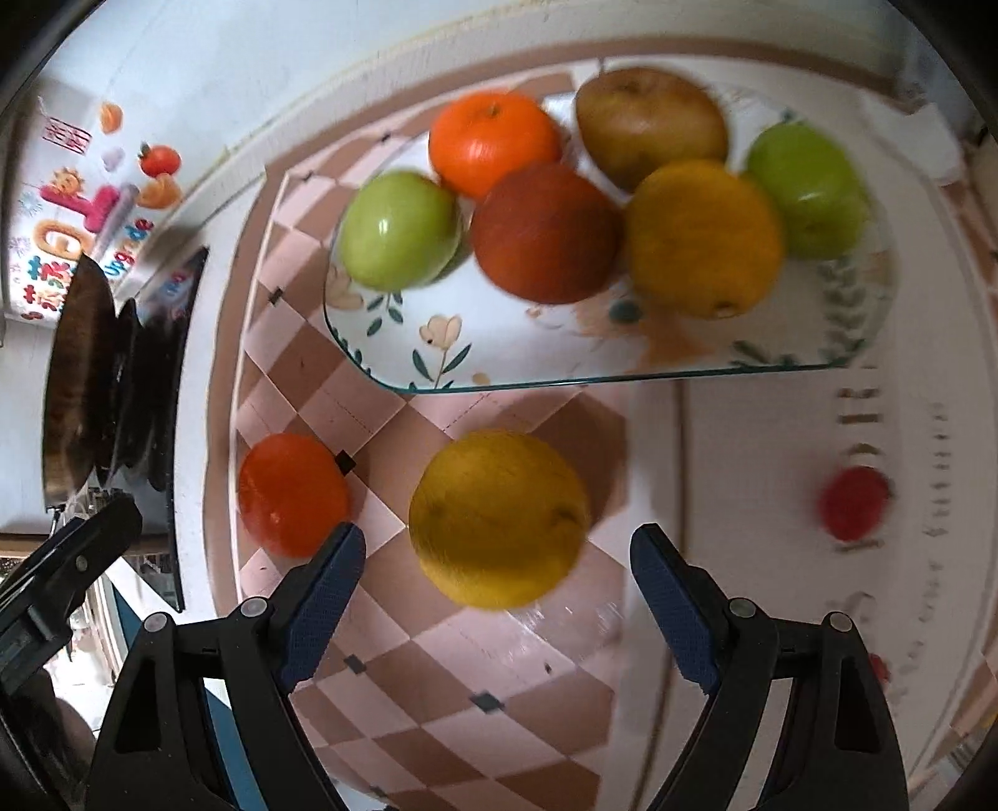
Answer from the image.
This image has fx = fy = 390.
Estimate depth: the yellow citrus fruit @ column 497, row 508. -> 10.3 cm
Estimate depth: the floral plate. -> 16.9 cm
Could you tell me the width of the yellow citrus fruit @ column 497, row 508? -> 5.5 cm
